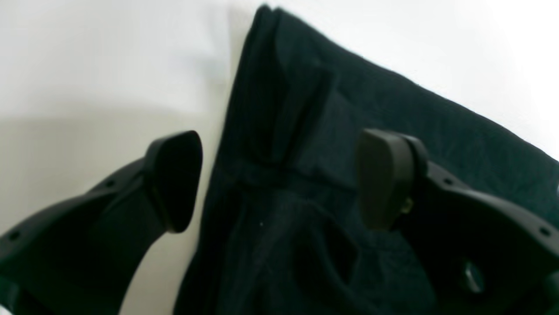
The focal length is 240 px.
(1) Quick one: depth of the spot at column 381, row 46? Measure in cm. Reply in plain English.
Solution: The camera is separated from the spot at column 381, row 46 by 18.1 centimetres.
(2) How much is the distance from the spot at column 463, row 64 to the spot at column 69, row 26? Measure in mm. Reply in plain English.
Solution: The spot at column 463, row 64 and the spot at column 69, row 26 sit about 279 millimetres from each other.
